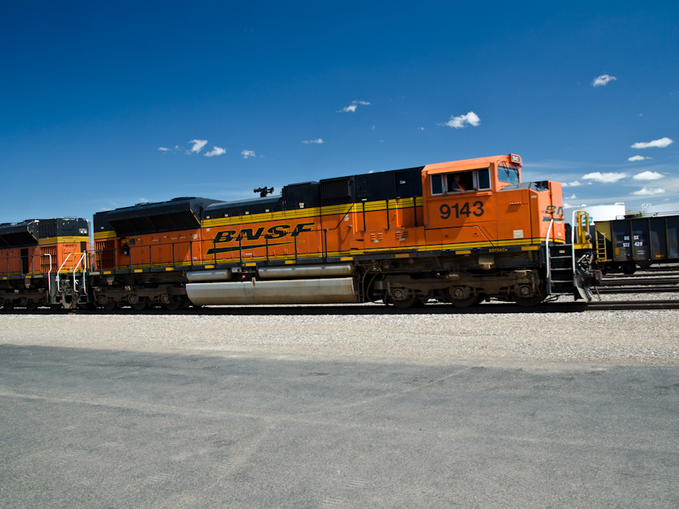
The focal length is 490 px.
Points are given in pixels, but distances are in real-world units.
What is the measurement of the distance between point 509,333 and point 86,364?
6.81m

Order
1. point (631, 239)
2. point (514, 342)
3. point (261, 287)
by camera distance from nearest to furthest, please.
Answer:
1. point (514, 342)
2. point (261, 287)
3. point (631, 239)

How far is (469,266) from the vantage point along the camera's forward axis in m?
11.7

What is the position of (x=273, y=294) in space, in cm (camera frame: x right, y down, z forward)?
(-189, 116, 1415)

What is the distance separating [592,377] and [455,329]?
12.6 feet

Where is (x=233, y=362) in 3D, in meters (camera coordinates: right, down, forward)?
(-1.55, 1.58, 7.17)

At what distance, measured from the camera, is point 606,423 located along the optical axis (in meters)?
3.91

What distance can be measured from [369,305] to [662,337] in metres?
8.21

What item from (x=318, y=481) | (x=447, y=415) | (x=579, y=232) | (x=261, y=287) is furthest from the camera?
(x=261, y=287)

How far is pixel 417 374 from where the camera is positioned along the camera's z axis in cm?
593

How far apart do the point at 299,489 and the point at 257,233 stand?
12078mm

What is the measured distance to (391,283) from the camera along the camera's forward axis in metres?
12.8

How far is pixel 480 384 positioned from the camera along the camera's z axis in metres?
5.29

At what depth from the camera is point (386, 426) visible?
4126 millimetres

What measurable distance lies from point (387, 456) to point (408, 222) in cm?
932

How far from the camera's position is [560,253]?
11.0m

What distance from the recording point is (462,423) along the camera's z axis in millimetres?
4110

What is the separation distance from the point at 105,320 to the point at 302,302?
5.57 meters

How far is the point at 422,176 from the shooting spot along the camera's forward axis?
11872 mm

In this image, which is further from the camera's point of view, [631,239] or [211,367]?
[631,239]

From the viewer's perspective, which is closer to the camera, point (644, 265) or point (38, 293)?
point (38, 293)

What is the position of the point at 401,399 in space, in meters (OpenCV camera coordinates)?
(0.63, 1.46, 4.91)

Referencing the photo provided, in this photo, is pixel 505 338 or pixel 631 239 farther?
pixel 631 239
